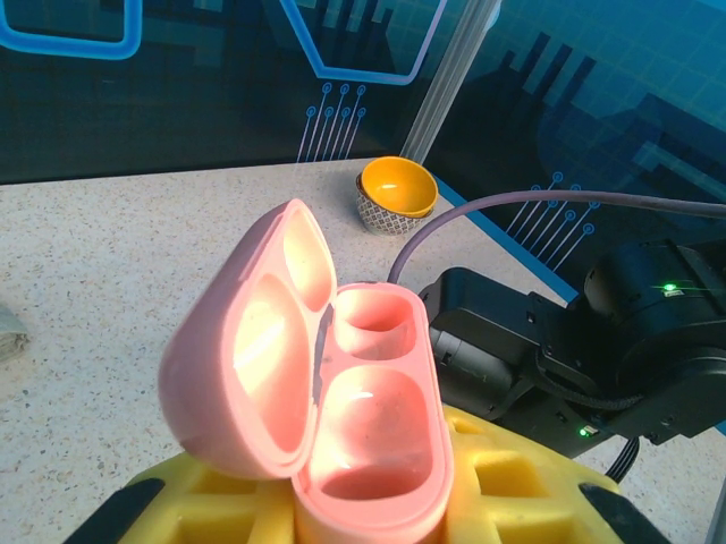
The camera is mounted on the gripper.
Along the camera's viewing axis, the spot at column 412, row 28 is 706 millimeters out.
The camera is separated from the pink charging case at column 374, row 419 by 70 millimeters.
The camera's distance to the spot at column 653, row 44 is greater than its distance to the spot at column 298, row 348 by 531 millimeters.
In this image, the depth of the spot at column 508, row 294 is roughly 231 millimeters.
